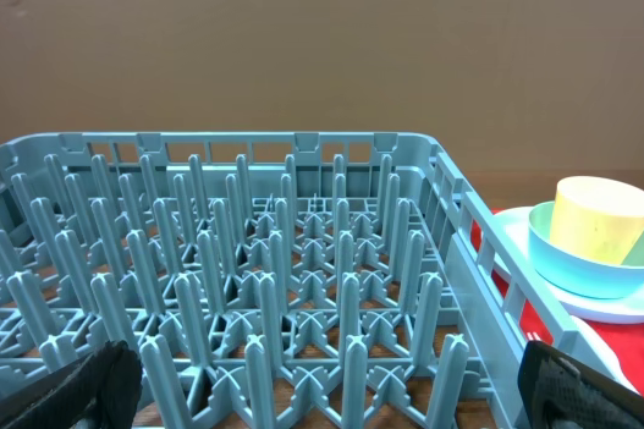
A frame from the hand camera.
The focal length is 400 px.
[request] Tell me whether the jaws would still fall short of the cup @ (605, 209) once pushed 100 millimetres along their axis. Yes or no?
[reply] yes
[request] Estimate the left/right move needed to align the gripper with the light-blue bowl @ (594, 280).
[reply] 232 millimetres to the right
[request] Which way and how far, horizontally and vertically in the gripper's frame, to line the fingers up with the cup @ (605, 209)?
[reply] 233 millimetres to the right, 66 millimetres down
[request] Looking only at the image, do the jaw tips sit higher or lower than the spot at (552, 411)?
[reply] higher
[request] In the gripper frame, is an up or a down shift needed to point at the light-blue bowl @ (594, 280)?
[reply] down
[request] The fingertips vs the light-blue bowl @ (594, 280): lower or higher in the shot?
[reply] lower
